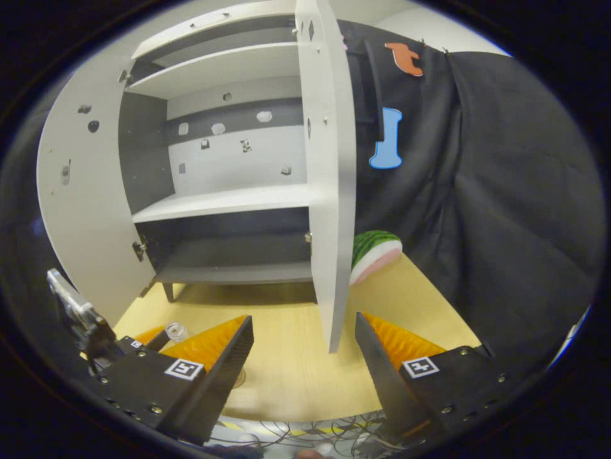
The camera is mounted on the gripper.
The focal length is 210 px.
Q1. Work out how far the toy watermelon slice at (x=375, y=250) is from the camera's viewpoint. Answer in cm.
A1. 55.4 centimetres.

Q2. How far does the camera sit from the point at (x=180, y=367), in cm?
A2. 5.8 centimetres.

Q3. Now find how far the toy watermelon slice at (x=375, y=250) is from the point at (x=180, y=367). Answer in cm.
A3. 55.9 centimetres.

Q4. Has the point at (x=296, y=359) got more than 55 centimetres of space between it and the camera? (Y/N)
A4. N.

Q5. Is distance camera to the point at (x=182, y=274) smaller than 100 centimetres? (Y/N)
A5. Y.

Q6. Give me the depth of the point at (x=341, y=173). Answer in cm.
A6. 14.3 centimetres.

